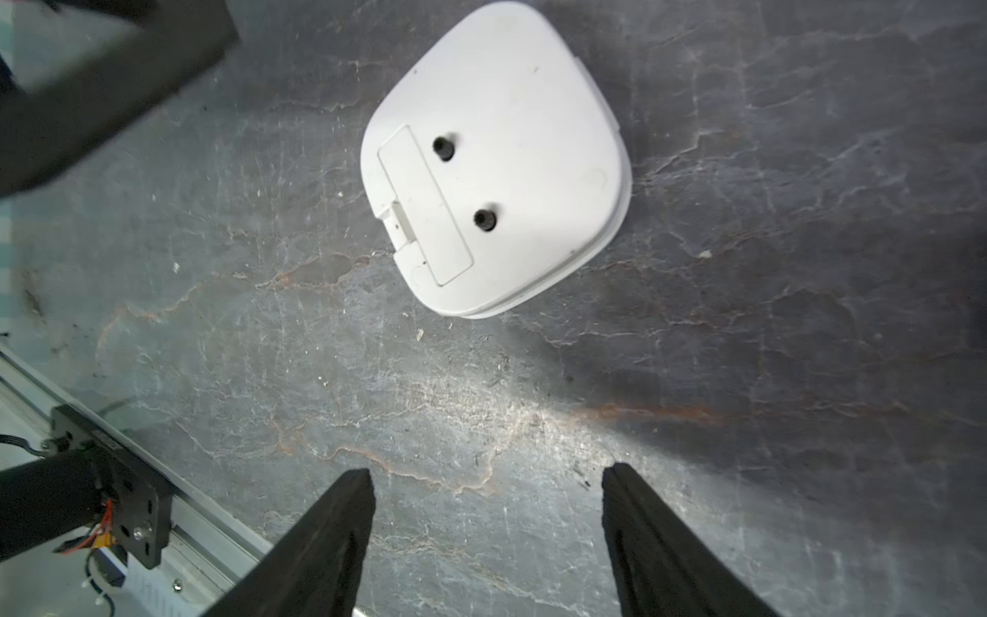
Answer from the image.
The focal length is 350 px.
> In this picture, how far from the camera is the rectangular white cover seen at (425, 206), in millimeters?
It's 134 mm away.
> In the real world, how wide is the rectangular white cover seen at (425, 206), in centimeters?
Just about 1.8 cm.
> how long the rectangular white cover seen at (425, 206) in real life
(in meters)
Roughly 0.060 m.
